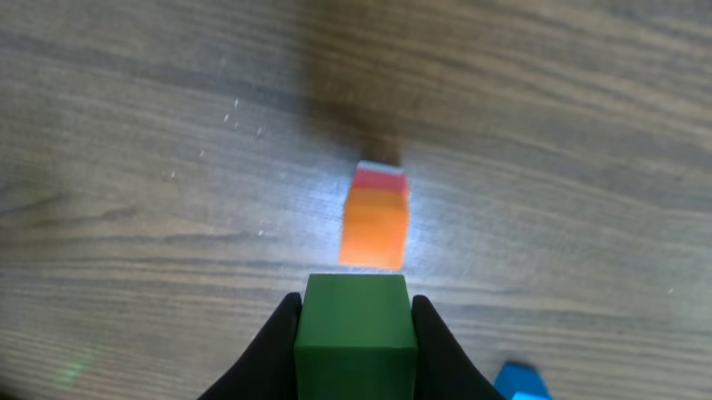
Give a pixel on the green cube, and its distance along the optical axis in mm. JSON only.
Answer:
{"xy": [356, 338], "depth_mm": 80}

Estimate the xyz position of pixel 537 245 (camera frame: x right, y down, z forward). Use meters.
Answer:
(0.113, 0.025, 0.223)

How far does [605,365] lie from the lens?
247 mm

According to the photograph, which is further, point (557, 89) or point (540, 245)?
point (540, 245)

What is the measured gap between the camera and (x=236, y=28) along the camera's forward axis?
0.195 metres

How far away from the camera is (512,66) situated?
192mm

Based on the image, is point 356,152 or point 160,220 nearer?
point 356,152

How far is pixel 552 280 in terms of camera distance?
23.0cm

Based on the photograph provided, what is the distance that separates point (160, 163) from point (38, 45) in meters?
0.091

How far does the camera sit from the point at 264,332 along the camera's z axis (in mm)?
79

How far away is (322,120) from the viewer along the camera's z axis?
0.681 ft

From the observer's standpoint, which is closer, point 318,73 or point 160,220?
point 318,73

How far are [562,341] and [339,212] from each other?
17.4 centimetres

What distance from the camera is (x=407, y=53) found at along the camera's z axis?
0.194 meters

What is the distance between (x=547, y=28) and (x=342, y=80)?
0.360ft

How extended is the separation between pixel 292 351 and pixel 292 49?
0.166m

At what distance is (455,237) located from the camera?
22.5 cm

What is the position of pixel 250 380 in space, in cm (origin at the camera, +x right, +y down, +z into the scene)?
(-1.8, 3.1, 6.4)
